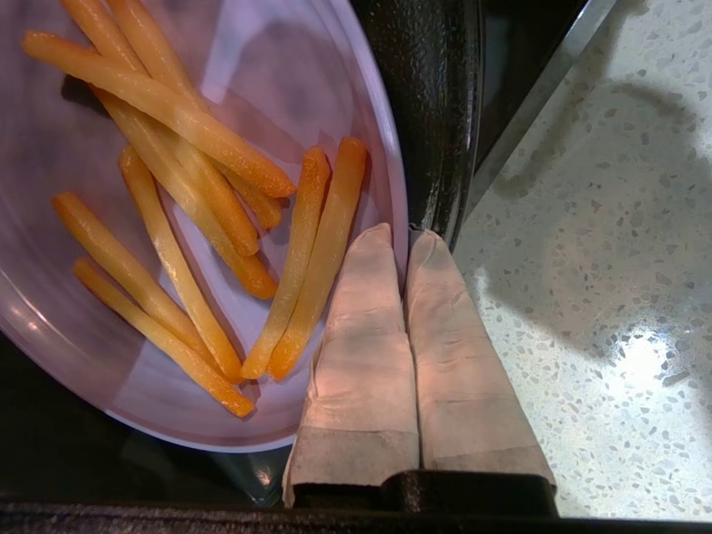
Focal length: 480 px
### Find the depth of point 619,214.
~5.9 inches

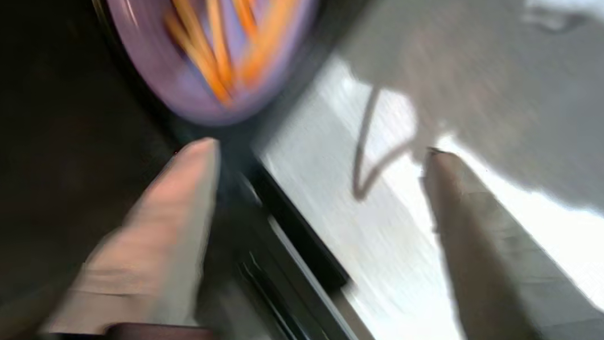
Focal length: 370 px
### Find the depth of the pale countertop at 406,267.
~11.7 inches

